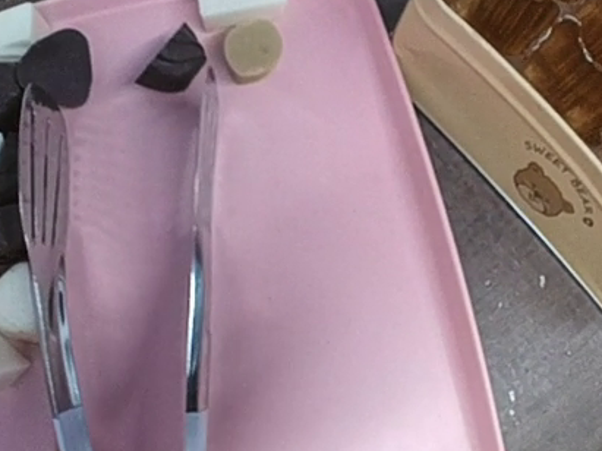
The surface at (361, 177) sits 19.1 centimeters from the camera.
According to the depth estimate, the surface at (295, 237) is 18.3 centimeters from the camera.
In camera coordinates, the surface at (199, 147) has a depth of 18.0 centimeters.
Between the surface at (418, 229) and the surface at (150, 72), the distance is 11.8 centimeters.
